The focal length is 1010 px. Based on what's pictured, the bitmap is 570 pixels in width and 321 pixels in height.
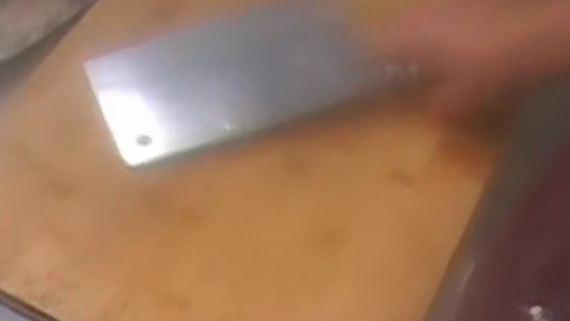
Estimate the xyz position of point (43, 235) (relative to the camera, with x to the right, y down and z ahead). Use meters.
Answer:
(-0.156, 0.048, 0.640)

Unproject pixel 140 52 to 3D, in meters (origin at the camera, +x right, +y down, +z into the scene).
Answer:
(-0.105, -0.079, 0.732)

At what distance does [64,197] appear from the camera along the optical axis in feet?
2.179

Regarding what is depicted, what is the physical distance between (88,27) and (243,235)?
0.800 ft

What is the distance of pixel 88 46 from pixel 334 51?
0.189 metres

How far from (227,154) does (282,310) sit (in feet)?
0.449

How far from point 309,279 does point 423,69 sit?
0.197 m

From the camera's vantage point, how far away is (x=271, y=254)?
64.3 centimetres

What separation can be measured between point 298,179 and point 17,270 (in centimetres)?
19.9

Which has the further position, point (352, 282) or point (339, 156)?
point (339, 156)

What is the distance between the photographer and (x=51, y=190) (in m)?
0.666

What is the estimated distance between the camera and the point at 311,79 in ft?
2.441

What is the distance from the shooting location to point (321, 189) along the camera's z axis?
0.683 metres

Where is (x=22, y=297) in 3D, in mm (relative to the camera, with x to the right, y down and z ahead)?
(-159, 83, 596)

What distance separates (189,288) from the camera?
2.042 feet

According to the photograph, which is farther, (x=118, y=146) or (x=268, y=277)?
(x=118, y=146)

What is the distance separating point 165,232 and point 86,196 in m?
0.062

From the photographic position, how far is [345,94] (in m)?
0.742

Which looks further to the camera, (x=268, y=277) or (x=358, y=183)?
(x=358, y=183)

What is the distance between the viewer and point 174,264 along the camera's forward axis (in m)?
0.634

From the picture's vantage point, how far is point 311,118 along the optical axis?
2.394ft
